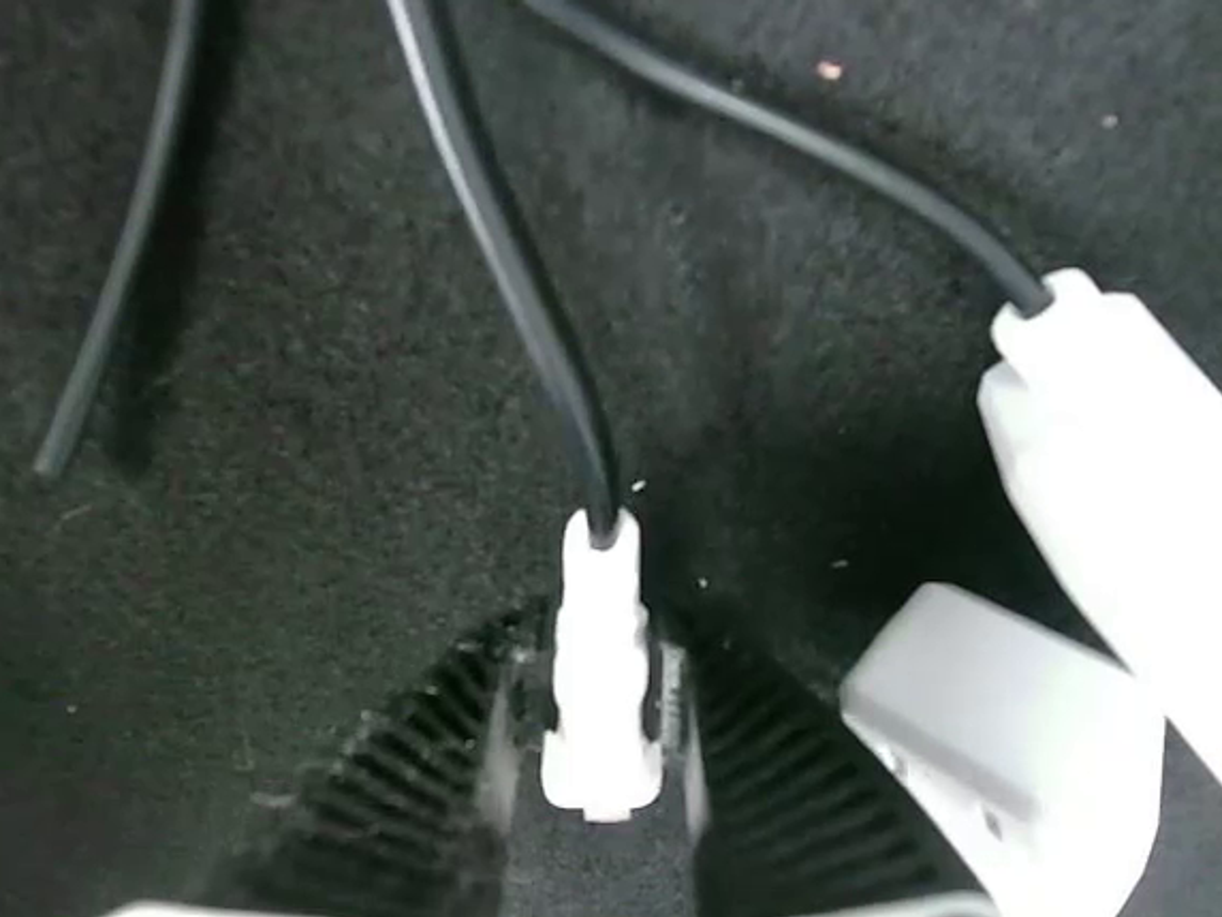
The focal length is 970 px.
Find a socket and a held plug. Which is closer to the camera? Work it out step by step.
Socket: pixel (1150, 556), depth ≈ 8.8 cm
Held plug: pixel (601, 620), depth ≈ 10.9 cm
Compare the depths: 8.8 < 10.9
Closer: socket
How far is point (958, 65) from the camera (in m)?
0.09
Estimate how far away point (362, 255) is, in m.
0.10
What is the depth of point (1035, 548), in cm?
11.8
